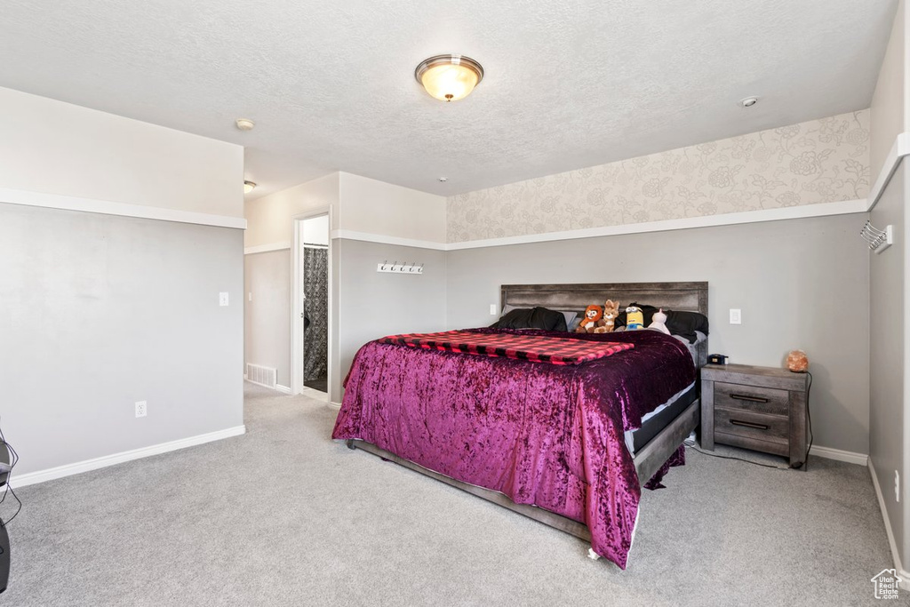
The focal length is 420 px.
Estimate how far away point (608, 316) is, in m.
3.77
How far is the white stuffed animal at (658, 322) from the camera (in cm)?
341.0
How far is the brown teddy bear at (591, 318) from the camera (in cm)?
384.4
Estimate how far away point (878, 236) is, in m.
2.30
